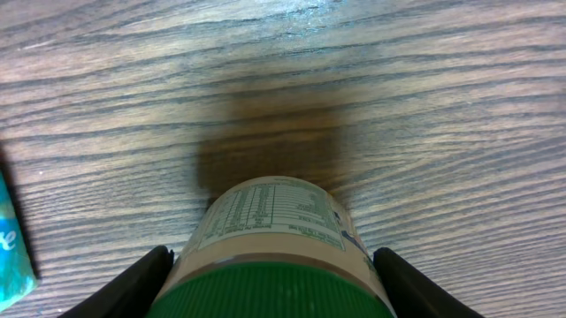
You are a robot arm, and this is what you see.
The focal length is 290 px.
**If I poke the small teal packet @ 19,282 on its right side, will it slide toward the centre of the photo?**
no

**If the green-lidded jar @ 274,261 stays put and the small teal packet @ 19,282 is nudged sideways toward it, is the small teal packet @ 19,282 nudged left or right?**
right

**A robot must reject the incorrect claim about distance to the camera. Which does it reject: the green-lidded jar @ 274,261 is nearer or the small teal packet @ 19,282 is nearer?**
the small teal packet is nearer

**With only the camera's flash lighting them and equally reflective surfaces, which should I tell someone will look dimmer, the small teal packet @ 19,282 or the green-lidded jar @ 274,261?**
the small teal packet

